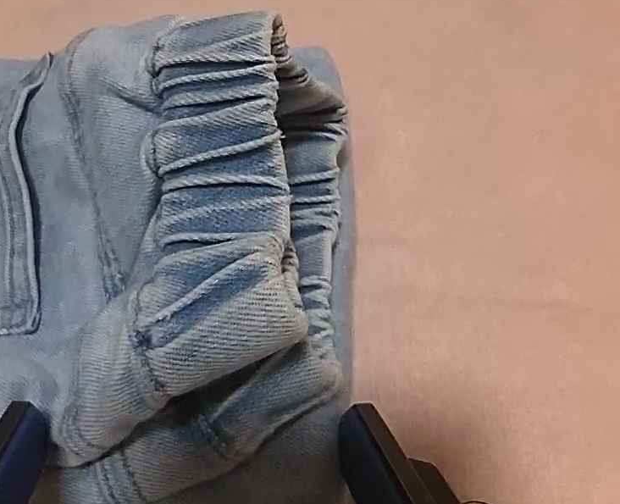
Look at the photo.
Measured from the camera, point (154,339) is 9.3cm away.
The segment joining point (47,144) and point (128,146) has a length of 3.9cm.
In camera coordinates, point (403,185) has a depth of 18.5cm.
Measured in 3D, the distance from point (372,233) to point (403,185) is 2.6cm.
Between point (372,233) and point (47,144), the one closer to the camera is point (47,144).
